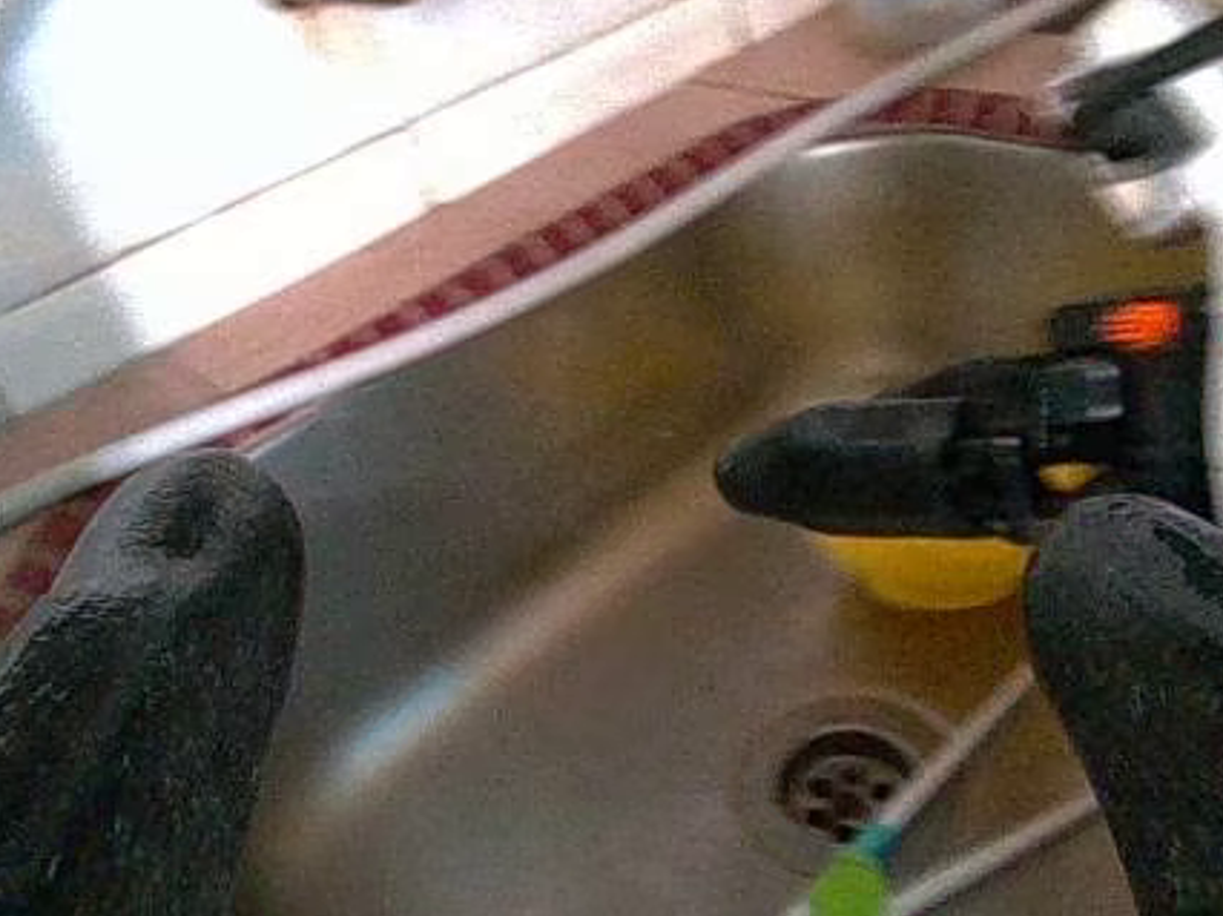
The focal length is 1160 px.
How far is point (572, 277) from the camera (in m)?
0.439
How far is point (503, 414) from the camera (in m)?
0.444
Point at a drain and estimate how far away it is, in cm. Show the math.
Pixel: (845, 773)
Edges: (797, 822), (879, 733)
Size in the image = √((879 − 797)² + (822 − 733)²) = 121 px
Actual size ≈ 4.6 cm
Depth = focal length × actual size ÷ size in the image = 1160 × 4.6 ÷ 121 = 44.1 cm
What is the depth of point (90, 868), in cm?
6.2
